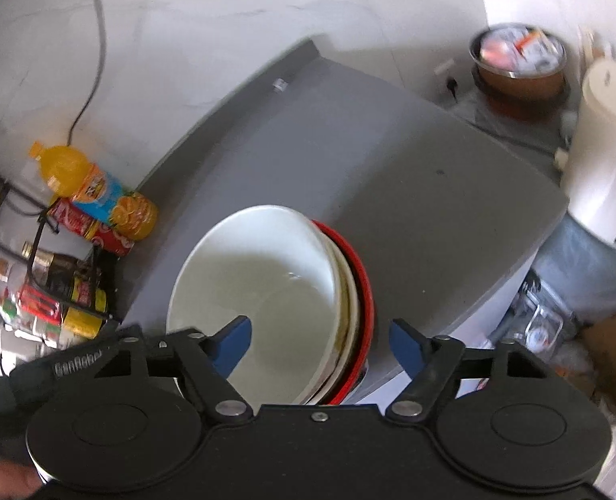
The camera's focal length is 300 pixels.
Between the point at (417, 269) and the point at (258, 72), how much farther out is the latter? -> approx. 229mm
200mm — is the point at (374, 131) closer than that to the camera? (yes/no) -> no
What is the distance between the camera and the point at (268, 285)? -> approx. 248mm
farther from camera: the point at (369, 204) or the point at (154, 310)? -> the point at (154, 310)
